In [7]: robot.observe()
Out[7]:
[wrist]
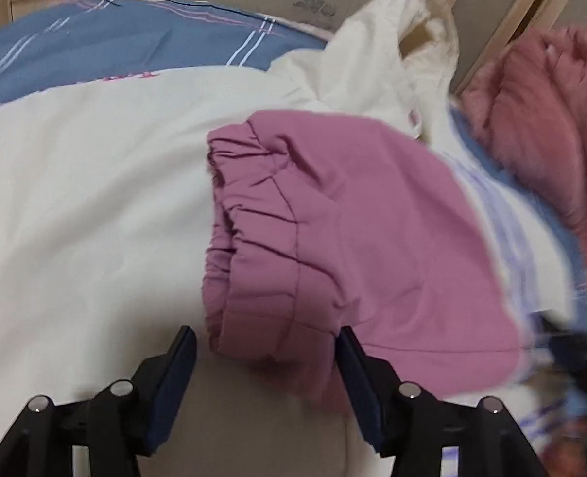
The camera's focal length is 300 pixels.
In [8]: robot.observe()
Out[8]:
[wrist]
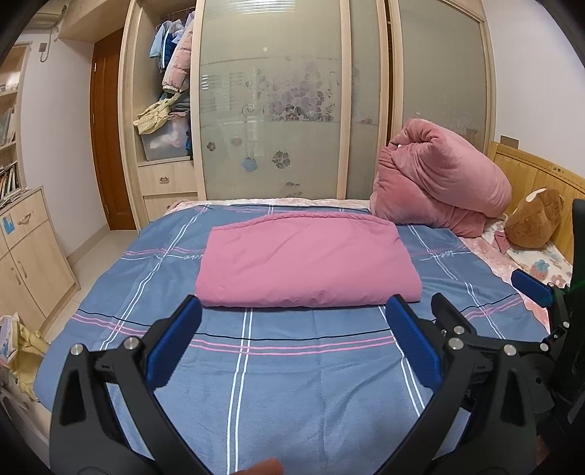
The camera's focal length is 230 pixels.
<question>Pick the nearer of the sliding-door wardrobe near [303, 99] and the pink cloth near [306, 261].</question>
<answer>The pink cloth.</answer>
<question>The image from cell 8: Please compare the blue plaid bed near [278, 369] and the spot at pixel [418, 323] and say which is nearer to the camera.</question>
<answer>The spot at pixel [418, 323].</answer>
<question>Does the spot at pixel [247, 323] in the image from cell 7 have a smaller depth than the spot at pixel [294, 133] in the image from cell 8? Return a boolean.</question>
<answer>True</answer>
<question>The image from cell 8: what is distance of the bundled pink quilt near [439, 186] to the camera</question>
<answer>Approx. 716 mm.</answer>
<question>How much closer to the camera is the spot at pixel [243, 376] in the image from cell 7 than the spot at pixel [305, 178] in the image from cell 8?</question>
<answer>1063 mm.</answer>
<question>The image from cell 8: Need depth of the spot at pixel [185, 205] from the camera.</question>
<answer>Approx. 1026 mm.</answer>
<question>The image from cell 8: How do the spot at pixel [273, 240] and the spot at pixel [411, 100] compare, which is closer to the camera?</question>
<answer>The spot at pixel [273, 240].</answer>
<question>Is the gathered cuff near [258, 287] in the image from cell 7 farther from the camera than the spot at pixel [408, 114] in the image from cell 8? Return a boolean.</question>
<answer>False</answer>
